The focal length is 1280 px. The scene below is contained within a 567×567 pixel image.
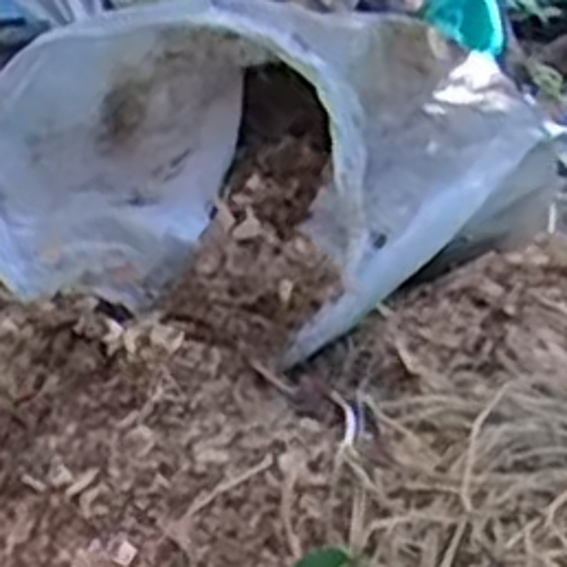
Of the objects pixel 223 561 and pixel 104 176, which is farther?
pixel 104 176

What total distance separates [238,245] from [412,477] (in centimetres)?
29.8

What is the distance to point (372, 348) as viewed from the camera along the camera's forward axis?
111.6 centimetres

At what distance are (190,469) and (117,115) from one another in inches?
19.70

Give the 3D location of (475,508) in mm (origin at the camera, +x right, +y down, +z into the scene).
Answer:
(117, 138, 792)

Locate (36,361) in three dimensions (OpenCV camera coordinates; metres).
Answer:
(-0.187, 0.059, 0.960)

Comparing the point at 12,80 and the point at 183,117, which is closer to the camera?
the point at 12,80

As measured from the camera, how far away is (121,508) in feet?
2.474

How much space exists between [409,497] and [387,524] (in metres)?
0.025

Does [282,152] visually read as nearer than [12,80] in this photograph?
No

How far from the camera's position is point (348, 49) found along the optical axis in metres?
1.262

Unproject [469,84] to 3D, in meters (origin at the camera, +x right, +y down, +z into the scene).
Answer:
(0.197, -0.212, 1.392)

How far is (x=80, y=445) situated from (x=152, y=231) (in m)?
0.268

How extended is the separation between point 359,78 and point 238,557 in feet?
2.258

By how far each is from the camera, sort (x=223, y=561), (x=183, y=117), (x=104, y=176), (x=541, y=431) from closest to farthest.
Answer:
1. (x=223, y=561)
2. (x=541, y=431)
3. (x=104, y=176)
4. (x=183, y=117)

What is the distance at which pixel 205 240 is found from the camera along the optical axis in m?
1.050

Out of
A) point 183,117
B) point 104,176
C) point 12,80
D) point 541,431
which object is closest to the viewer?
point 541,431

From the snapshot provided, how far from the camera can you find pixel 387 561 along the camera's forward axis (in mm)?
762

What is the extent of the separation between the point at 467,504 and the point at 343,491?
75 mm

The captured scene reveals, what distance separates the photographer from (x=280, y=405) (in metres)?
0.883

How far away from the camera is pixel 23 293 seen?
1033mm

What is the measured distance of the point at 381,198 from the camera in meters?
1.245

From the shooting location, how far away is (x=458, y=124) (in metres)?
1.343
